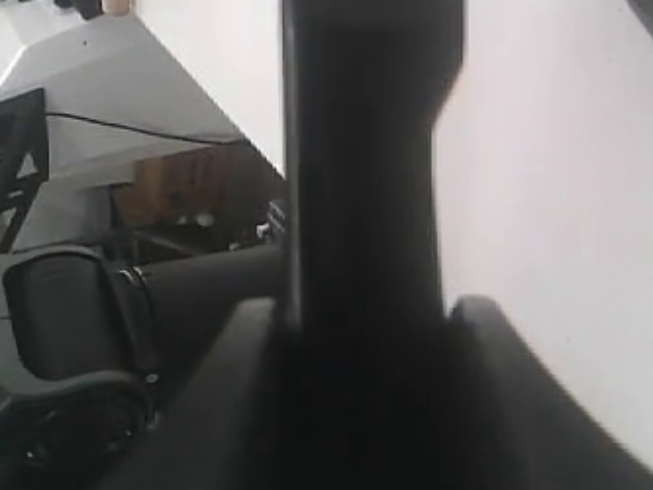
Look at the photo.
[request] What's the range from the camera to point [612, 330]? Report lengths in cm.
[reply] 32.6 cm
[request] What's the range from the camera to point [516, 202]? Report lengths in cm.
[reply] 36.8 cm
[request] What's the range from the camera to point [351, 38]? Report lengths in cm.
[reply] 10.8 cm
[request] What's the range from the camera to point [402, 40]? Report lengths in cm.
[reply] 10.9 cm
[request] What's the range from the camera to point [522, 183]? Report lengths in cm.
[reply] 36.2 cm
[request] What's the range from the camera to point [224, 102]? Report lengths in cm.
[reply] 70.7 cm
